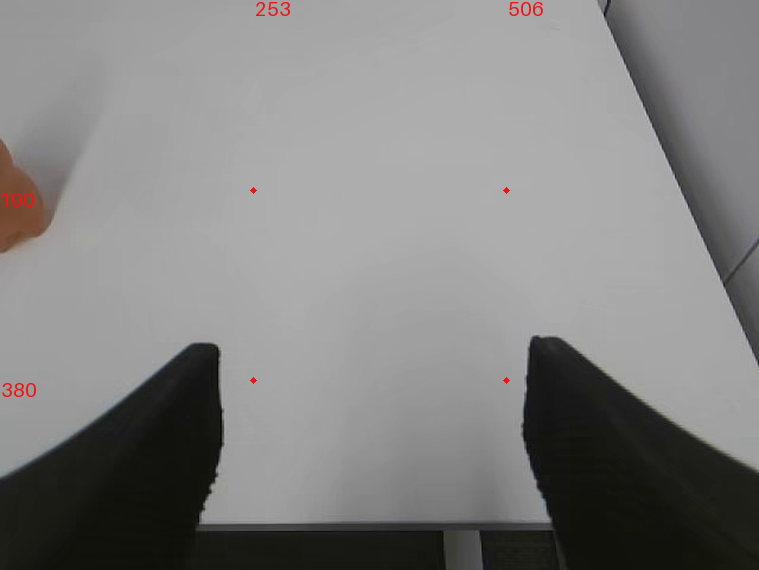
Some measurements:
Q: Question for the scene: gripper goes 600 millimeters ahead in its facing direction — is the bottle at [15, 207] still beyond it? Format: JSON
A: {"estimate": false}
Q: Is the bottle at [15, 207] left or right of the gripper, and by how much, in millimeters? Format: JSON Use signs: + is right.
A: {"right_mm": -253}
